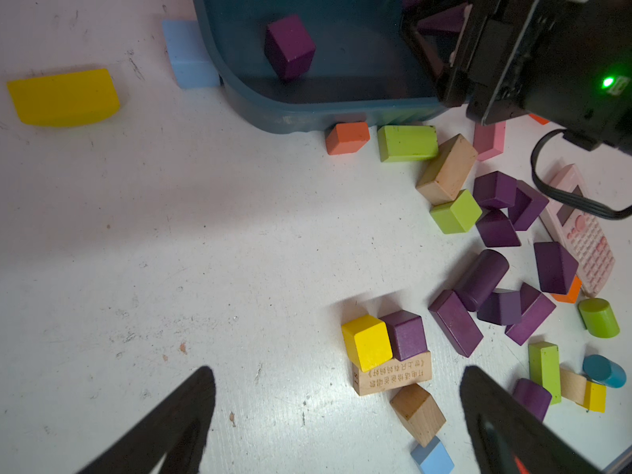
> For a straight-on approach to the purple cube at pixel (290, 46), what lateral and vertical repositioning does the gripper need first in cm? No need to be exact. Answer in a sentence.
Aiming the tool tip at the purple cube at pixel (290, 46) without moving forward requires 4 cm left and 12 cm up.
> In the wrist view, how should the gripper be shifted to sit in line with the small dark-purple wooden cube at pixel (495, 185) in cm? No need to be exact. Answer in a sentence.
For a straight-on approach to the small dark-purple wooden cube at pixel (495, 185), shift the end effector 16 cm right and 1 cm up.
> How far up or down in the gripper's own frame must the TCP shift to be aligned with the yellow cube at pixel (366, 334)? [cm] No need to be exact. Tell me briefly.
You'd move 7 cm down.
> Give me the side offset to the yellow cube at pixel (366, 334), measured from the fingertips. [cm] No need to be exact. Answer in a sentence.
The horizontal offset in the image from the tool tip to the yellow cube at pixel (366, 334) is 2 cm right.
